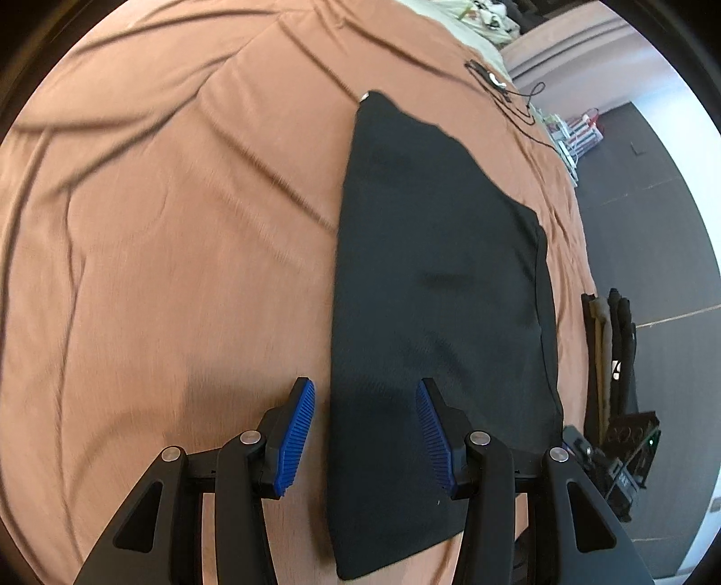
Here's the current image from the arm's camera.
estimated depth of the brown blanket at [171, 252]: 9.5 centimetres.
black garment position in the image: [433, 279]
